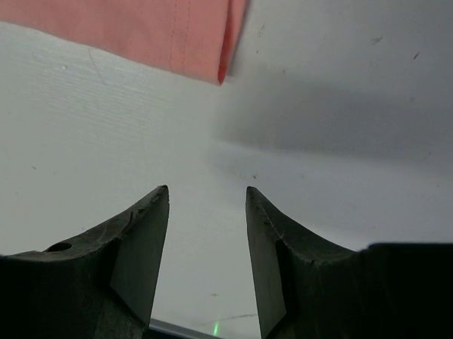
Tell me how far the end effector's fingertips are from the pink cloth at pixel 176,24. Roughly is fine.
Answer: around 8 cm
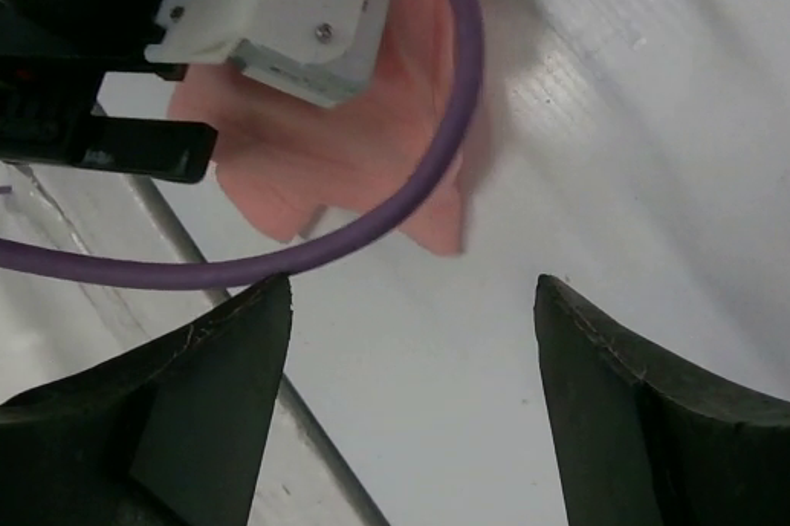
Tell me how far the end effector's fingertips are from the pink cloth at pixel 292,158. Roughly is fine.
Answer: around 17 cm
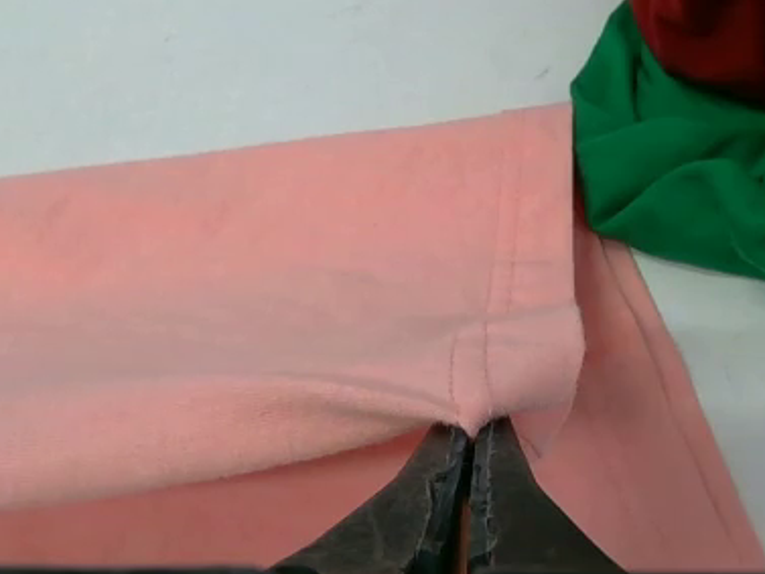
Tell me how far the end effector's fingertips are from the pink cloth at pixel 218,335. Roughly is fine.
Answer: around 14 cm
